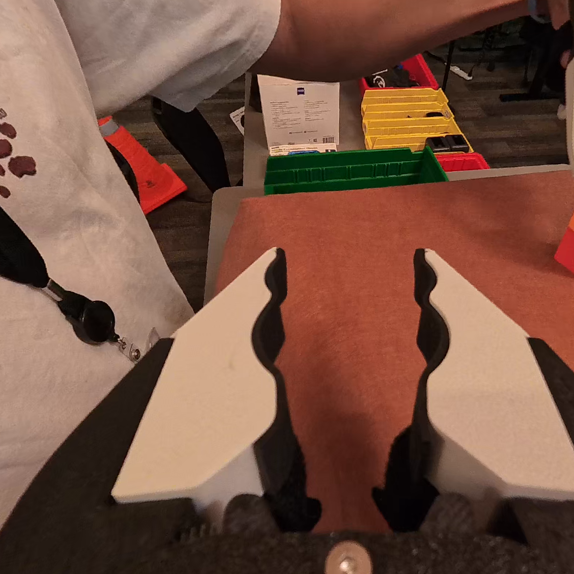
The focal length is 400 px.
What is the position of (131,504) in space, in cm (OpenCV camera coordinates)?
(-2.2, 3.3, 6.5)

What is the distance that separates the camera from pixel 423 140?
1.208 metres

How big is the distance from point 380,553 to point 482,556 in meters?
0.013

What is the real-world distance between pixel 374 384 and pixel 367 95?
145.9 cm

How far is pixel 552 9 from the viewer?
27.9 cm

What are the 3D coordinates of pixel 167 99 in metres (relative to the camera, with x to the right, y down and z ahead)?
(-0.108, -0.180, 0.411)

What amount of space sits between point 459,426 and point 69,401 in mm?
275

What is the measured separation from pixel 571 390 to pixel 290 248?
0.196m

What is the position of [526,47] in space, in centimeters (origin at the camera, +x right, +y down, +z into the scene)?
(243.2, -241.2, 365.0)

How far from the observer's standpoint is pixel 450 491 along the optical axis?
0.065m

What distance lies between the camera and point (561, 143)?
2.606 meters

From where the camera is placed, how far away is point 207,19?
0.341 m

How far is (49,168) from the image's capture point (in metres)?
0.287

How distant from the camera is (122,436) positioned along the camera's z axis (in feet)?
0.250

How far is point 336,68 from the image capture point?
40.5 cm

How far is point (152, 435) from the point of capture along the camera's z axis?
7.5 centimetres
